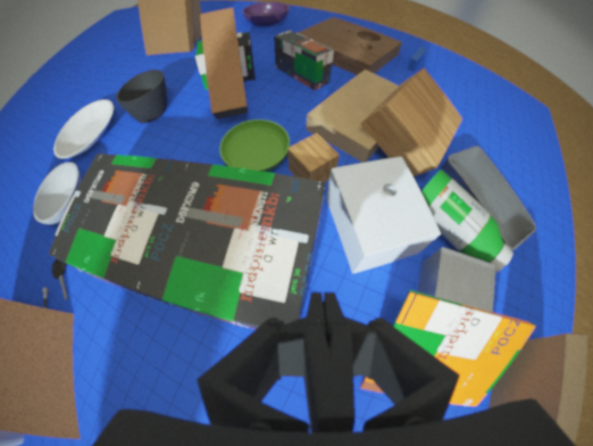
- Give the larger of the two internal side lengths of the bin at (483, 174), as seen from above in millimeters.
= 126
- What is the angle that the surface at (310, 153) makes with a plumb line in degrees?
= 90
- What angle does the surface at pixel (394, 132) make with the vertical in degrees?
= 0
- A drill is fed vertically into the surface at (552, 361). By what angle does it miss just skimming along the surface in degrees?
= 0
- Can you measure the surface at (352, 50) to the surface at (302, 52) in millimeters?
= 104
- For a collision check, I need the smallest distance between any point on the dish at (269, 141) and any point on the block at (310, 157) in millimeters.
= 6
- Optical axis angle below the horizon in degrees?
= 64
